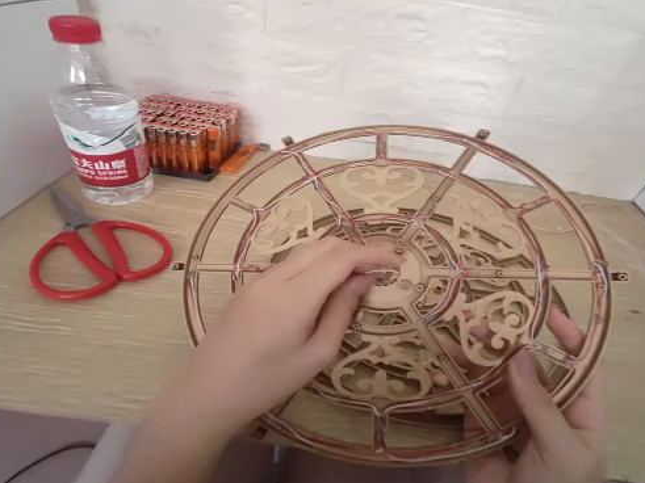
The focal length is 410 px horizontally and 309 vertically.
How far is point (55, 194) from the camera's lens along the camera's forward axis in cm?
44.1

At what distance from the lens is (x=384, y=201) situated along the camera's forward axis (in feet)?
0.91

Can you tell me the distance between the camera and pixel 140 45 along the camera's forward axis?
439mm

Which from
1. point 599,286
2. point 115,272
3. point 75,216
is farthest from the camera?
point 75,216

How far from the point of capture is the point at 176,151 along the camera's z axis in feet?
1.48

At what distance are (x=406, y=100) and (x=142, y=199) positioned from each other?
0.33 meters

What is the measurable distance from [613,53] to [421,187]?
1.112ft

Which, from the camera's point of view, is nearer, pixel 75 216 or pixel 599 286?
pixel 599 286

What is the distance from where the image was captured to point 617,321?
0.38m

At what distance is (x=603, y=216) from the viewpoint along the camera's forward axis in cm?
50.6

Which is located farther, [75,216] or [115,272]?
[75,216]

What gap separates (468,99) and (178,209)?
366 mm

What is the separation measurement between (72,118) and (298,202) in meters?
0.22

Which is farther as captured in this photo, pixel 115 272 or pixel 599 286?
pixel 115 272

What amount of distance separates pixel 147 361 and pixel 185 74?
400 mm

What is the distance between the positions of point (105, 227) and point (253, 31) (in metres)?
0.31

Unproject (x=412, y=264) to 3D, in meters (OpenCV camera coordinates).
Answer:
(0.058, 0.017, 0.274)

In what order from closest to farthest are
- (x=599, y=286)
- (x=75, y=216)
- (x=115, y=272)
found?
(x=599, y=286) → (x=115, y=272) → (x=75, y=216)

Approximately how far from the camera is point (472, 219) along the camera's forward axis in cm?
26.2

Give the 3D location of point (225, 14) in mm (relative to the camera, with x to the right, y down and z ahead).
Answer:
(-106, -321, 392)

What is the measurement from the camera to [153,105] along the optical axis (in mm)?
472

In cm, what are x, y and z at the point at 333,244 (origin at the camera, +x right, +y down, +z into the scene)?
(0.7, 0.1, 23.7)

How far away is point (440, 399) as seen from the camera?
0.27 m
